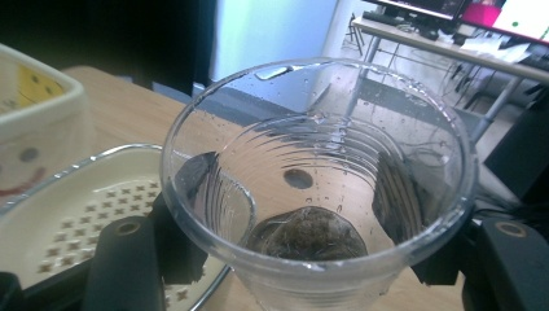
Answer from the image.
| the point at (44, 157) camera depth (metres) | 0.257 |
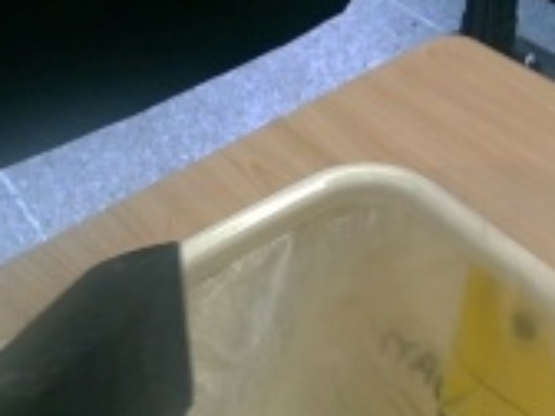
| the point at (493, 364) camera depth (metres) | 0.199 |
